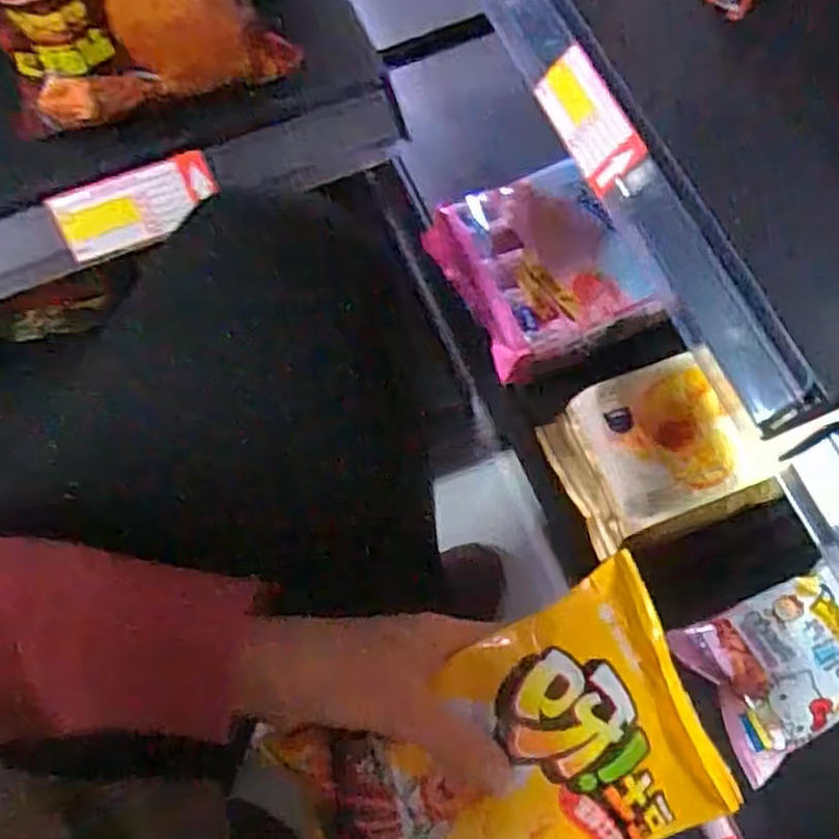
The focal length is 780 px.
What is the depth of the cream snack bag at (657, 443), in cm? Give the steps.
Edges: (558, 481), (746, 413)
True size ≈ 17.0 cm
Apparent size = √((746 − 558)² + (481 − 413)²) = 200 px
Distance = focal length × true size ÷ apparent size = 780 × 17.0 ÷ 200 = 66.3 cm
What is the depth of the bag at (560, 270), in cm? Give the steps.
Edges: (466, 304), (626, 225)
True size ≈ 16.8 cm
Apparent size = √((626 − 466)² + (304 − 225)²) = 178 px
Distance = focal length × true size ÷ apparent size = 780 × 16.8 ÷ 178 = 73.6 cm
